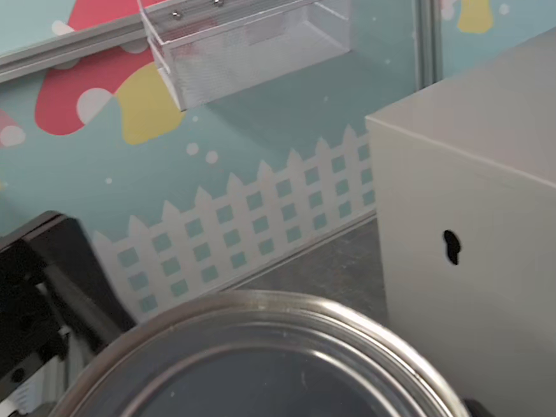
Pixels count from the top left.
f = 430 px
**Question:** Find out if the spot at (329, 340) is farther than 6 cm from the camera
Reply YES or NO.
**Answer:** YES.

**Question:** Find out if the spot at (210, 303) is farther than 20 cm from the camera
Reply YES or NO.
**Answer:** NO.

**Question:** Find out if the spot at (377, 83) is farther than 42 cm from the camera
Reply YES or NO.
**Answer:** YES.

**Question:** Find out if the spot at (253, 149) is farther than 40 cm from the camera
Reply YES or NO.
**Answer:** YES.

